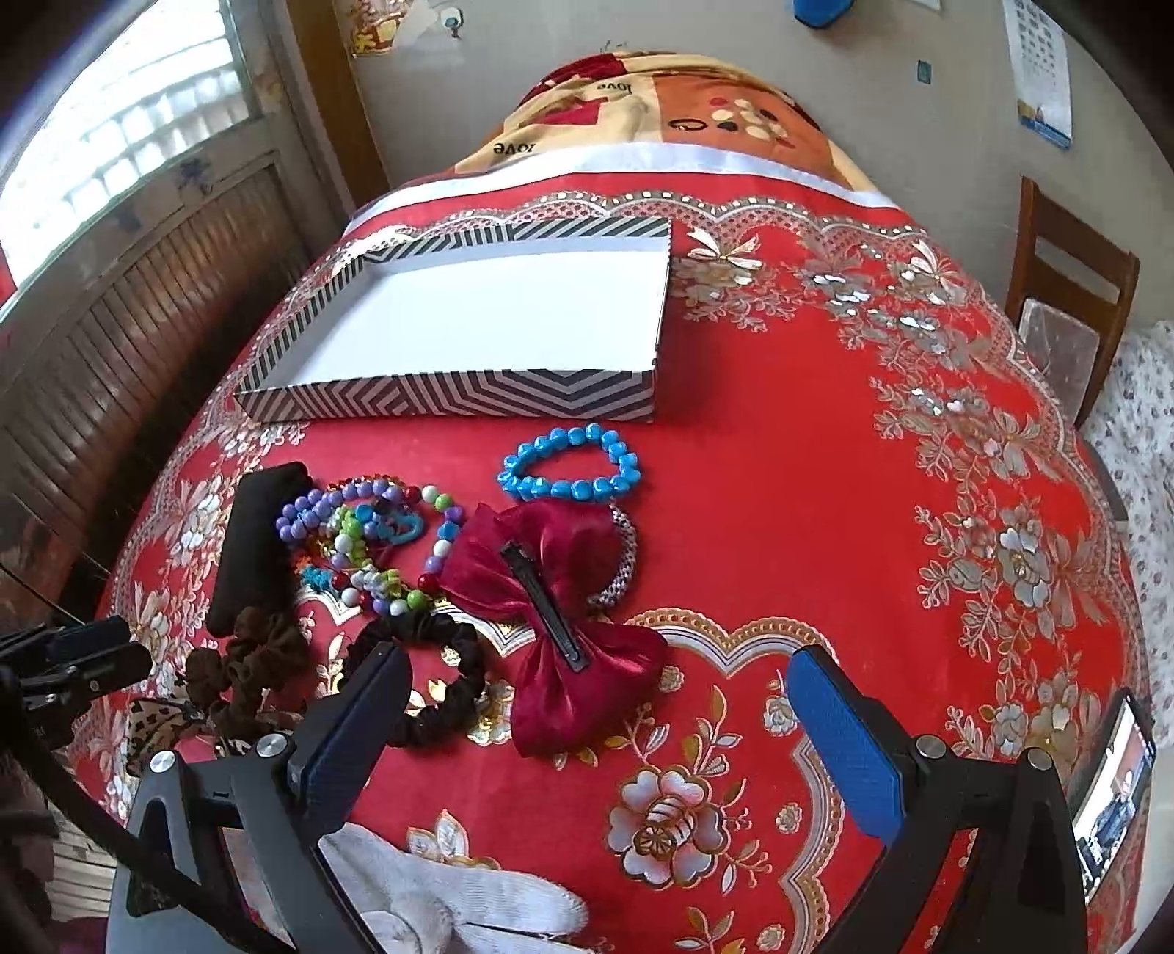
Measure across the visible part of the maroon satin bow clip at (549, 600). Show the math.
Actual size ≈ 9.6 cm
Opposite edges: (508, 510), (609, 728)
Size in the image = √((609 − 508)² + (728 − 510)²) = 240 px
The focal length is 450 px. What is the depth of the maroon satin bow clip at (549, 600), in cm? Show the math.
Depth = focal length × actual size / size in the image = 450 × 9.6 / 240 = 18.0 cm
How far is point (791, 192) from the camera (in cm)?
34.9
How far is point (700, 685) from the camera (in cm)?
16.5
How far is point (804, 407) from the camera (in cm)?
23.7
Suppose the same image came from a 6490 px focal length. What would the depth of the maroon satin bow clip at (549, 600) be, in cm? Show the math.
Depth = focal length × actual size / size in the image = 6490 × 9.6 / 240 = 259.6 cm
